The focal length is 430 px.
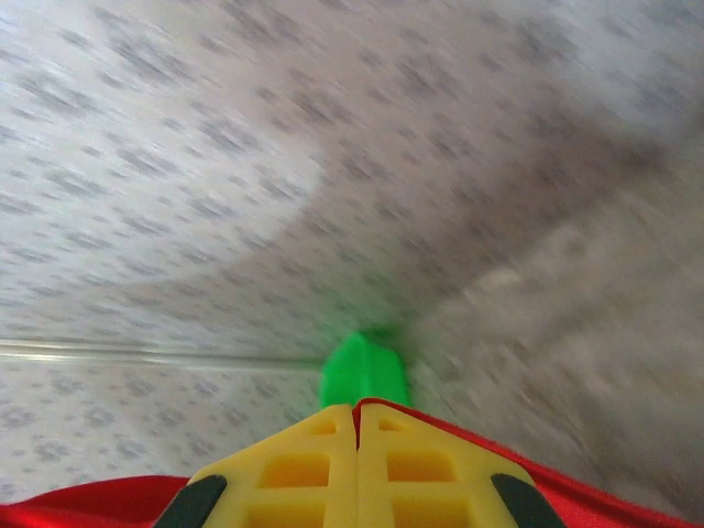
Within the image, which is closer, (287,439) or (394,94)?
(287,439)

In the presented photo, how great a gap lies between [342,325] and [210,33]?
618 mm

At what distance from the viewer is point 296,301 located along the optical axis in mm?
721

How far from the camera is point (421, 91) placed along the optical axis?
345mm

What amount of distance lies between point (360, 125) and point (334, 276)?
0.995ft

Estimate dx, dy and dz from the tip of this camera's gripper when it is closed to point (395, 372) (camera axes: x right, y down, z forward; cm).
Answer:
(8.1, 17.5, 74.3)

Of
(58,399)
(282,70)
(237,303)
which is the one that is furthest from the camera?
(58,399)

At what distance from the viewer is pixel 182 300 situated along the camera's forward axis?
68.5 centimetres

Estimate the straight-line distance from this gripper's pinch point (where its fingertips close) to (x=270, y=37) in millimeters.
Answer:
285

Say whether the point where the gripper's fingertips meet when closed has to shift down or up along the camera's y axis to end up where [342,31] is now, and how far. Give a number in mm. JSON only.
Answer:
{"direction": "up", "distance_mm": 196}

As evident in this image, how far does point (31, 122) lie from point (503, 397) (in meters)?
0.622

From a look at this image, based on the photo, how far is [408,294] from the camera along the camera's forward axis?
721mm

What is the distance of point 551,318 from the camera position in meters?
0.548

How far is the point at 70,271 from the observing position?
1.890 ft

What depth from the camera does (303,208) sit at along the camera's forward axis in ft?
1.579

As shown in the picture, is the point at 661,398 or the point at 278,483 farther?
the point at 661,398

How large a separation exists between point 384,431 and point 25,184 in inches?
18.96

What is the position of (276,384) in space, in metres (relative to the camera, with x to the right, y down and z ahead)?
(-0.175, 0.273, 0.977)

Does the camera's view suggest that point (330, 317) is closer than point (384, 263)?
No

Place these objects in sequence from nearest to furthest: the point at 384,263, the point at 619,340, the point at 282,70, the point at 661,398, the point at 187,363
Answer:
1. the point at 282,70
2. the point at 661,398
3. the point at 619,340
4. the point at 384,263
5. the point at 187,363

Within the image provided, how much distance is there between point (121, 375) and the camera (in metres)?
0.855

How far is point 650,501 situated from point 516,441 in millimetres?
176

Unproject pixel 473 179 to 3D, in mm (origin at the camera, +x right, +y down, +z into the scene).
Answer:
(127, -89, 452)

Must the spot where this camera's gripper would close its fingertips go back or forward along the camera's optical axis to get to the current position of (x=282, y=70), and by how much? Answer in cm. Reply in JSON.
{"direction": "forward", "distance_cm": 22.7}

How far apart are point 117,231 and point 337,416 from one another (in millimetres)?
499

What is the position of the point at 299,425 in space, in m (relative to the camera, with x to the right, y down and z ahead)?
(-0.010, 0.030, 0.081)

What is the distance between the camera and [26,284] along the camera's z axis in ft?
1.970
